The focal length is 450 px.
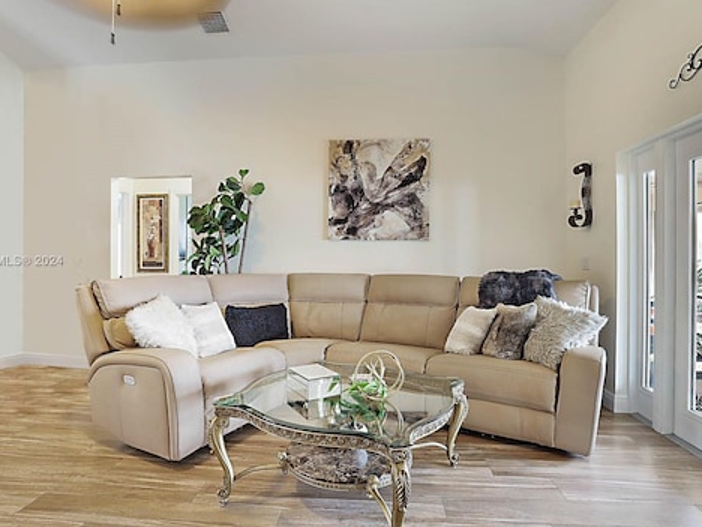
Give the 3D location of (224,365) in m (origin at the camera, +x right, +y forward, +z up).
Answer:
(-0.79, 2.84, -0.64)

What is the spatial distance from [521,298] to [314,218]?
216cm

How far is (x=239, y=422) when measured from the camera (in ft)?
9.95

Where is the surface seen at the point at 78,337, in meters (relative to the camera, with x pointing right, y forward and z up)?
(-2.94, 4.88, -0.79)

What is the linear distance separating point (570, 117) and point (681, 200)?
1621mm

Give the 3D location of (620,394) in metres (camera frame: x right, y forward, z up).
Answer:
(2.08, 3.51, -1.01)

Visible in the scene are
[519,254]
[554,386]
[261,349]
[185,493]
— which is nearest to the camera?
[185,493]

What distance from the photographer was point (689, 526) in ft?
6.46

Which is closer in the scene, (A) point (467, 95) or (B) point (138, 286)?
(B) point (138, 286)

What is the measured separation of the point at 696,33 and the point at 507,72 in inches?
71.0

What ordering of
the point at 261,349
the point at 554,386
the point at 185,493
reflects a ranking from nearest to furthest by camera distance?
the point at 185,493 → the point at 554,386 → the point at 261,349

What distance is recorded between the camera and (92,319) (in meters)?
2.87

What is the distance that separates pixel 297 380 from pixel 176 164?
316 cm

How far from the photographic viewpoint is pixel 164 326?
2.91 metres

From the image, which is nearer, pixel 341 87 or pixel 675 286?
pixel 675 286

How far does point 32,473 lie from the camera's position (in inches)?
95.4

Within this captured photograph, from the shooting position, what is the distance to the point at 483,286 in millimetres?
3532

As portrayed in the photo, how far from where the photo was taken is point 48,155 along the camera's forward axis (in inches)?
196

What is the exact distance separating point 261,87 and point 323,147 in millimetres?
895

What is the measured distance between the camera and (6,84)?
189 inches

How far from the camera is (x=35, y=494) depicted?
220 centimetres

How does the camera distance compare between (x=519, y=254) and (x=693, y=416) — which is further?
(x=519, y=254)

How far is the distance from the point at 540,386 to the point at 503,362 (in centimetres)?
27
